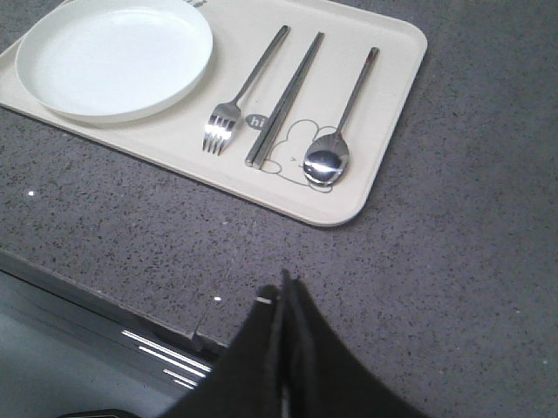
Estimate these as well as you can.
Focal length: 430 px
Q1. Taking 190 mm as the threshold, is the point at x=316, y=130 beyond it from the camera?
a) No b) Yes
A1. b

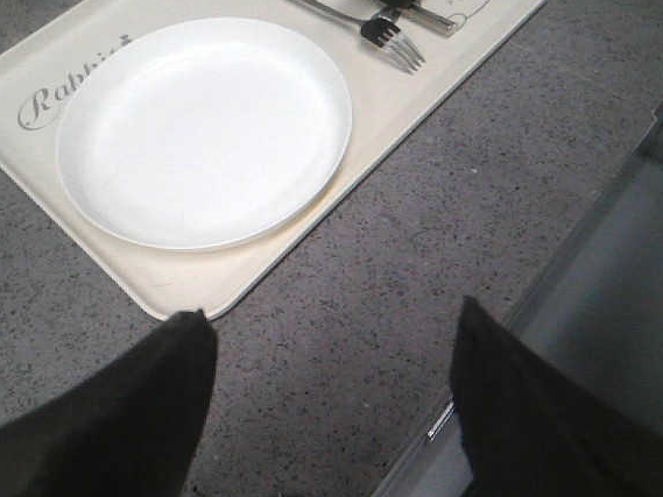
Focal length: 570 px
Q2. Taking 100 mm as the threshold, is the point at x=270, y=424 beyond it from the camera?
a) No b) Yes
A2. b

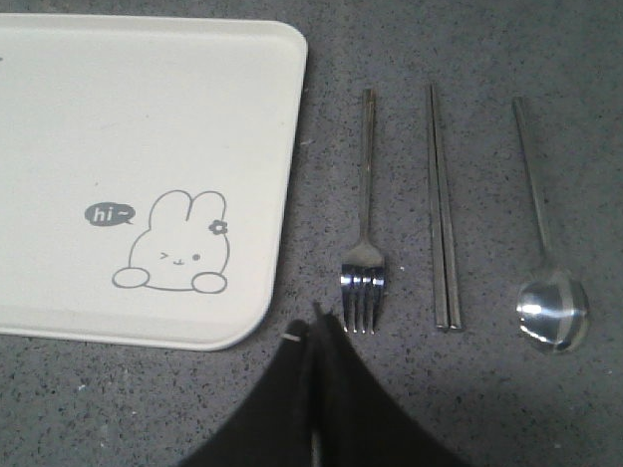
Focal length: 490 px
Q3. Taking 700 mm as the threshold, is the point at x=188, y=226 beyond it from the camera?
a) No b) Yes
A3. a

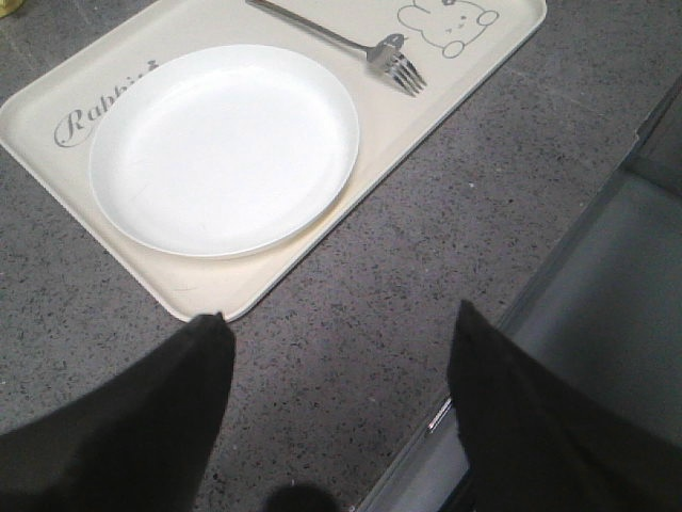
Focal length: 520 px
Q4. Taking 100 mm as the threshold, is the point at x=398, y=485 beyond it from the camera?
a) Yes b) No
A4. a

